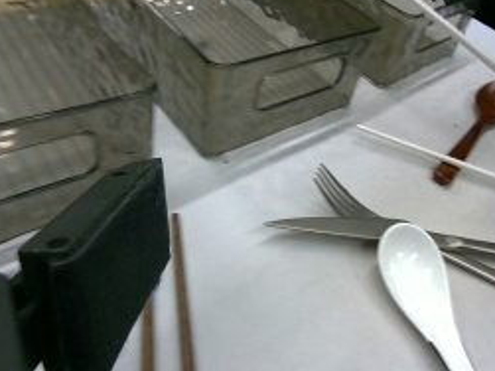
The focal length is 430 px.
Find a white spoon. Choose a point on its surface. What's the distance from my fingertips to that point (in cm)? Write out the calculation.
Where the fingertips would meet: at (337, 178), depth ≈ 11.4 cm
White spoon: at (413, 271), depth ≈ 24.9 cm
Ahead = object depth − fingertip depth = 24.9 − 11.4 = 13.5 cm
Right of the fingertips ≈ 5.5 cm
Down from the fingertips ≈ 6.3 cm
Distance = √(ahead² + right² + down²) = √(13.5² + 5.5² + 6.3²) = 15.9 cm
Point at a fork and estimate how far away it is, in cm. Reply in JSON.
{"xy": [344, 204], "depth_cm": 28.8}
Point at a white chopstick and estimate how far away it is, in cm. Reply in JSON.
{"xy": [442, 156], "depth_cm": 34.0}
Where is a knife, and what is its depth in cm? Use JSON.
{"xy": [357, 227], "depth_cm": 26.7}
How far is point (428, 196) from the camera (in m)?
0.318
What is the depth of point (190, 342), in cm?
20.4
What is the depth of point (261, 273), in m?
0.242
